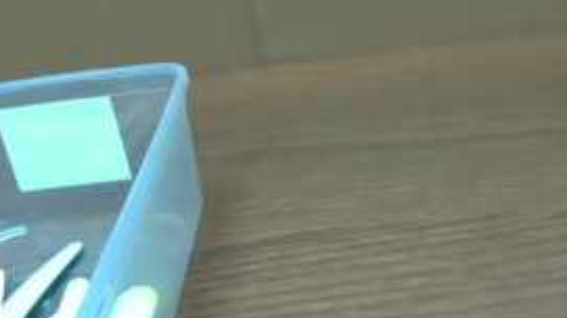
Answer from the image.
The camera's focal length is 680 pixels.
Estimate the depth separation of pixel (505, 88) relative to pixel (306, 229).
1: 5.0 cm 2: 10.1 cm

2

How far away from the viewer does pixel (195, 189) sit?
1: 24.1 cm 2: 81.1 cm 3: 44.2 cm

3

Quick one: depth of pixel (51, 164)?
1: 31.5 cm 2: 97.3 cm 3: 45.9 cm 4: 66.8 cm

3

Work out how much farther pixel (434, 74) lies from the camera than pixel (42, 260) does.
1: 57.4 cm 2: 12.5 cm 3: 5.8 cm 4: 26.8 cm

2

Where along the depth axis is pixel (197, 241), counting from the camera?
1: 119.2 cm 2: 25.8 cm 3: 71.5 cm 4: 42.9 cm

4

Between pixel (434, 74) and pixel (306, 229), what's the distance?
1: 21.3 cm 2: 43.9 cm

1

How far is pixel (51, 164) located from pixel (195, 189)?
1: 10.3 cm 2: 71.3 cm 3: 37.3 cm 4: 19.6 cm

1

